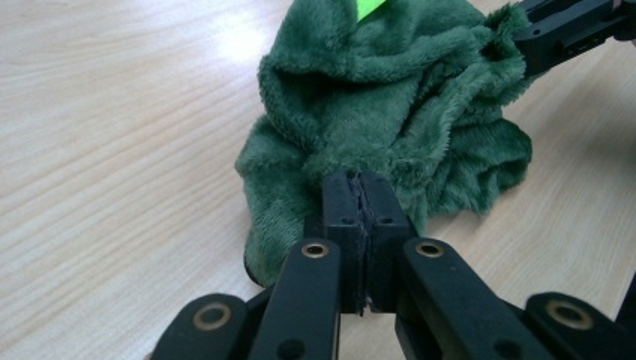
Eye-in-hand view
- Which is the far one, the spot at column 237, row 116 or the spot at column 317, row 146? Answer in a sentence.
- Between the spot at column 237, row 116 and the spot at column 317, row 146, the more distant from the lens is the spot at column 237, row 116.
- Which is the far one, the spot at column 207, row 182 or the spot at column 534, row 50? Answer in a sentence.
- Between the spot at column 207, row 182 and the spot at column 534, row 50, the more distant from the lens is the spot at column 207, row 182.
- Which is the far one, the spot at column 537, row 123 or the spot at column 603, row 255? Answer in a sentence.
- Between the spot at column 537, row 123 and the spot at column 603, row 255, the more distant from the lens is the spot at column 537, row 123.
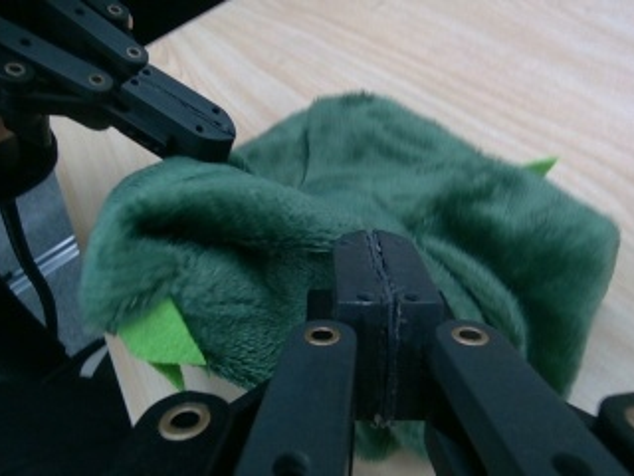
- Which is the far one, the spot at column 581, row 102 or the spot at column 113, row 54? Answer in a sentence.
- Between the spot at column 581, row 102 and the spot at column 113, row 54, the more distant from the lens is the spot at column 581, row 102.
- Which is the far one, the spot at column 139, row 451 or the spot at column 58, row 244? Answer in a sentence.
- Between the spot at column 139, row 451 and the spot at column 58, row 244, the more distant from the lens is the spot at column 58, row 244.
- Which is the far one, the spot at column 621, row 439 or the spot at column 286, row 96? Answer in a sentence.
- Between the spot at column 621, row 439 and the spot at column 286, row 96, the more distant from the lens is the spot at column 286, row 96.
